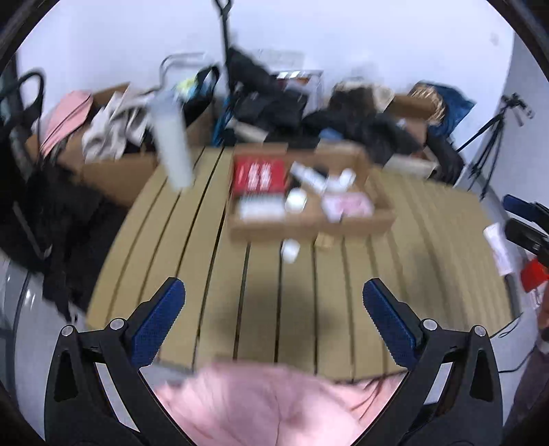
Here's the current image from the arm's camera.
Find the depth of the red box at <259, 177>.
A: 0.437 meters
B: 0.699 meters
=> A
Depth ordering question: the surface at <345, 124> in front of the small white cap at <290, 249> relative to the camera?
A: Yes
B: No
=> B
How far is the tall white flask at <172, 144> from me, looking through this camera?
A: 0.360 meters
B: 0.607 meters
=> A
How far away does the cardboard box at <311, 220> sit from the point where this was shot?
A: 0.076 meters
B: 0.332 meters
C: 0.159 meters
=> B
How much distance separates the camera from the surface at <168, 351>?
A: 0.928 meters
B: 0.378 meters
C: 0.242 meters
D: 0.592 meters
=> C
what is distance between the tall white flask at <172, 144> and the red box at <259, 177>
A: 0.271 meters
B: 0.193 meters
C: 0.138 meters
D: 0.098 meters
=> B
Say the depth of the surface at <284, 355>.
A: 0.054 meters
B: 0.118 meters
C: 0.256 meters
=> C
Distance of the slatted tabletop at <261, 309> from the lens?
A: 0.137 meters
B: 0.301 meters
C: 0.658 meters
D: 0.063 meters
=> B
